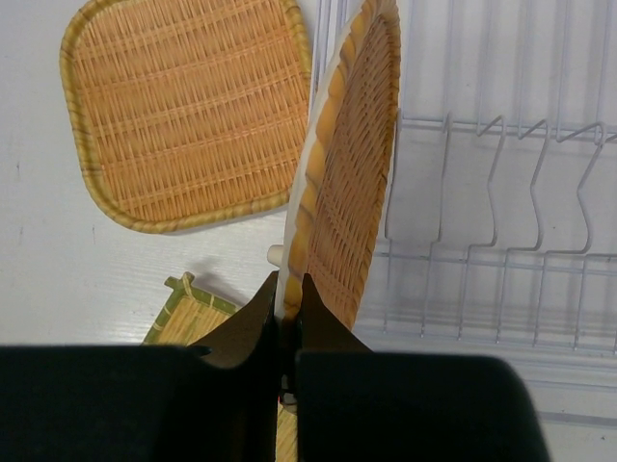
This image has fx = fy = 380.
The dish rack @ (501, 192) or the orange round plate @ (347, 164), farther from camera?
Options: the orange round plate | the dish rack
the dish rack
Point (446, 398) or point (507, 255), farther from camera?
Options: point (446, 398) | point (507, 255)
point (507, 255)
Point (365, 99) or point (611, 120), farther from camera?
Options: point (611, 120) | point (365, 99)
point (611, 120)
